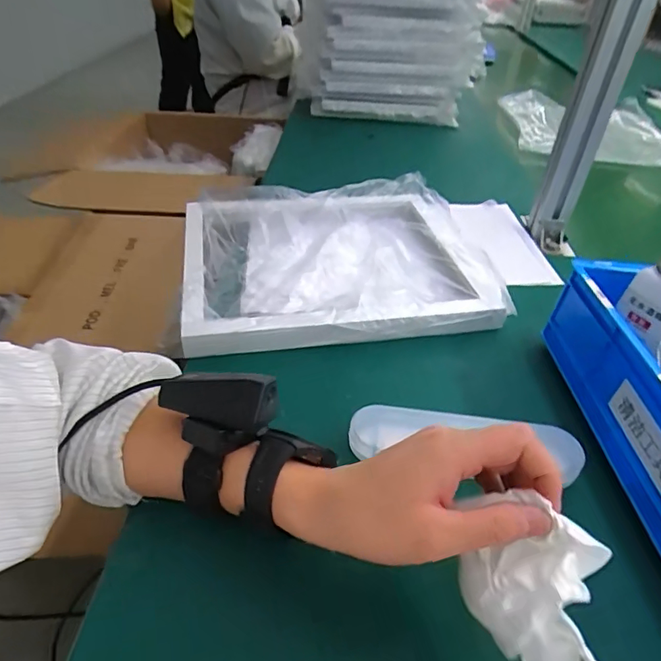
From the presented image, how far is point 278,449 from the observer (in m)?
0.300

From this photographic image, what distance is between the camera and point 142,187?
1.147 metres

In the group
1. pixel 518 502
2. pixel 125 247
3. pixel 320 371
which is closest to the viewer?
pixel 518 502

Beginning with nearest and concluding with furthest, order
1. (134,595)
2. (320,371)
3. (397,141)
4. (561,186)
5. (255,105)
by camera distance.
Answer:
1. (134,595)
2. (320,371)
3. (561,186)
4. (397,141)
5. (255,105)

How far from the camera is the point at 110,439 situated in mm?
326

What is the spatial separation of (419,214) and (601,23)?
0.272 meters

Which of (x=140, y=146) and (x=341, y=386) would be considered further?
(x=140, y=146)

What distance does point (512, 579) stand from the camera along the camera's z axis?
249 millimetres

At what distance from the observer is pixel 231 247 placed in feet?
2.049

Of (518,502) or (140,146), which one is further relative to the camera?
(140,146)

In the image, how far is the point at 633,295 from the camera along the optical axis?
41.3 centimetres

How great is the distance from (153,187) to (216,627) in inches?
41.04

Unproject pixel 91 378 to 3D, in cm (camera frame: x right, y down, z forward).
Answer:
(-16.7, 3.4, 34.5)

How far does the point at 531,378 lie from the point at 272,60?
137.7cm

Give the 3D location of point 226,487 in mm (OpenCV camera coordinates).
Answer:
(-64, 98, 309)

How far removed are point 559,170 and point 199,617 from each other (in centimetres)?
60.6

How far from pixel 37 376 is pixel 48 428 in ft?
0.130

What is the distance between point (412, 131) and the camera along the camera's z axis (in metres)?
0.976

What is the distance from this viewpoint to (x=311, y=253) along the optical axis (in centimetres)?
60.1

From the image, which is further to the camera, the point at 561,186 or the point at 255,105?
the point at 255,105

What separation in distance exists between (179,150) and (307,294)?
49.32 inches

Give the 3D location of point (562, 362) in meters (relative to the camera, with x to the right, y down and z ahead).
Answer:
(0.220, 0.030, 0.470)

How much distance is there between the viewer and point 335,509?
273 millimetres
